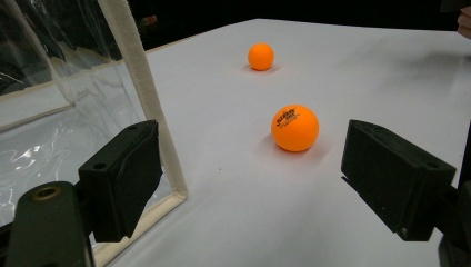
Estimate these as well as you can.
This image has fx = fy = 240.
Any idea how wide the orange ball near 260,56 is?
It's about 1.5 inches across.
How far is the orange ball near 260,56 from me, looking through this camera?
It's roughly 14.0 inches from the lens.
